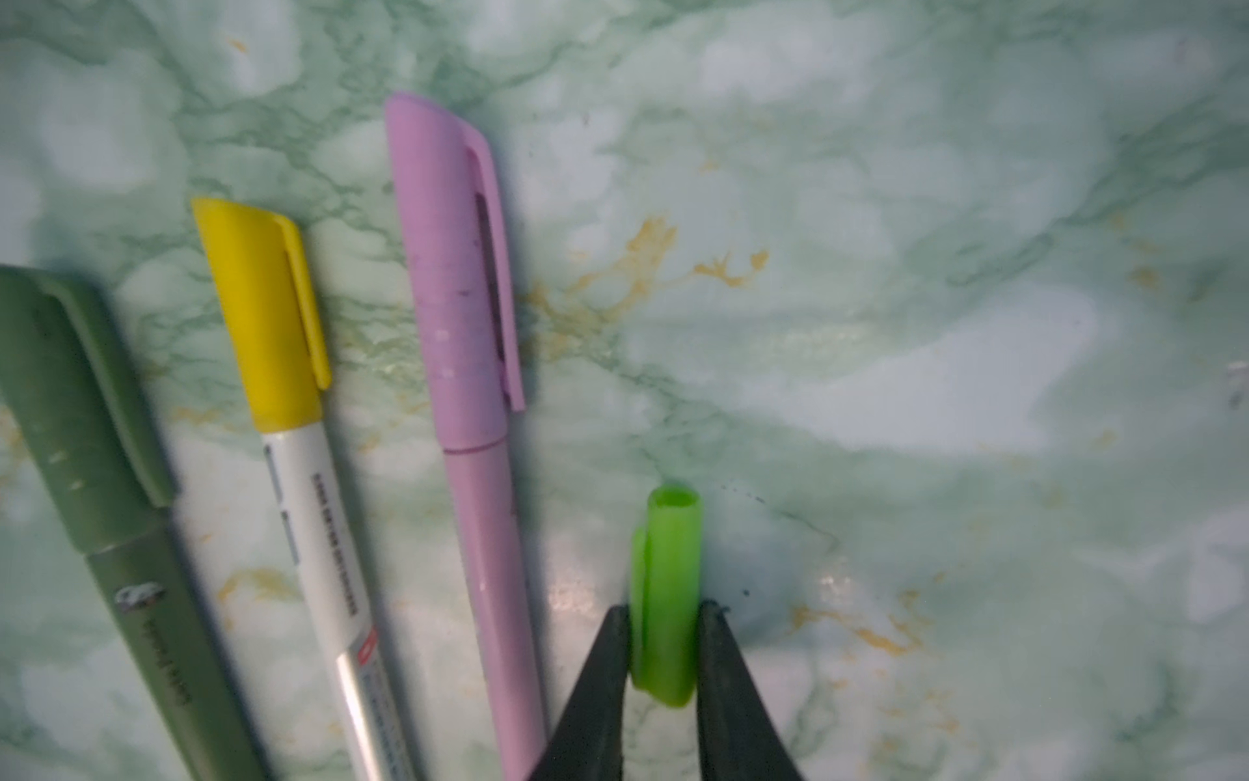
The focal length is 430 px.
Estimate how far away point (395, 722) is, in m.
0.101
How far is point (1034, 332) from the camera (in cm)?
8.0
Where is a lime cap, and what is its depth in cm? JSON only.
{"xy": [665, 594], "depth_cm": 8.6}
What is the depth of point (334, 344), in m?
0.091
